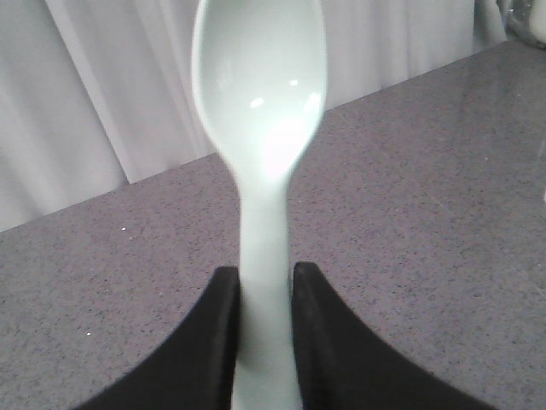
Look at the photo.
Is the point at column 97, row 367 more remote from the camera than the point at column 290, row 96?
yep
Tell which is farther away: the point at column 511, row 274 or the point at column 234, row 128.
the point at column 511, row 274
what is distance of the point at column 135, row 20 to the camera
around 59.9 cm
Give me the depth of the point at column 28, row 373.
around 47.8 cm
distance camera the point at column 28, row 243
around 65.6 cm
